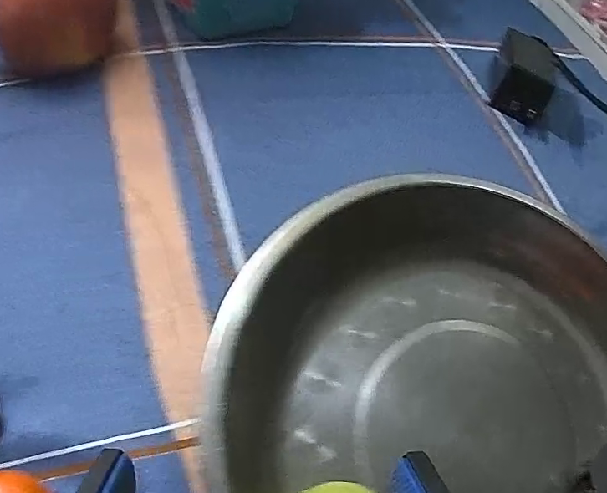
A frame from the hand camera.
The spot at (104, 256) or the spot at (98, 401), farther from camera? Tell me briefly.
=> Probably the spot at (104, 256).
how far is the spot at (452, 27) from the spot at (50, 343) in real life
Answer in a sentence.
=> I get 37.3 centimeters.
Please tell me the depth of the spot at (4, 193) as seen from the camera. Tell me briefly.
=> About 22.0 centimeters.
Between the spot at (50, 343) and the spot at (452, 27), which is at greater depth? Answer in a sentence.
=> The spot at (452, 27) is deeper.
Is it more than 50 centimeters from the camera to the spot at (220, 113)? True or false?
=> false
Say the depth of the spot at (207, 368). Tell me briefly.
=> 16.3 centimeters, roughly.
I want to know how far the spot at (98, 401) is from the spot at (220, 113). Answer in a sentence.
=> I get 16.6 centimeters.
